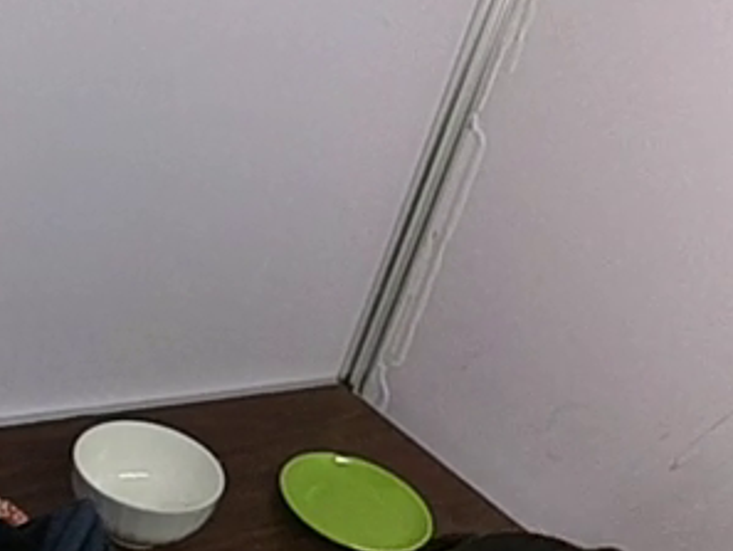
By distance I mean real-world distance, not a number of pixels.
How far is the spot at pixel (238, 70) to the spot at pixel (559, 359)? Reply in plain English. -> Roughly 46.7 cm in a straight line.
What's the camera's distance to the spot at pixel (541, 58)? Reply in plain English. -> I'd say 93.3 cm.
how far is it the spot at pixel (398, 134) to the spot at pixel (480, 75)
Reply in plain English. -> They're about 12.7 cm apart.
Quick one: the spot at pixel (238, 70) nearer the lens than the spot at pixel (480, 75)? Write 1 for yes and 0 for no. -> 1
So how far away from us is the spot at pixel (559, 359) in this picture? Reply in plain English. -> 91.8 cm.
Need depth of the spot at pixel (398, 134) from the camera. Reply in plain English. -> That's 95.6 cm.
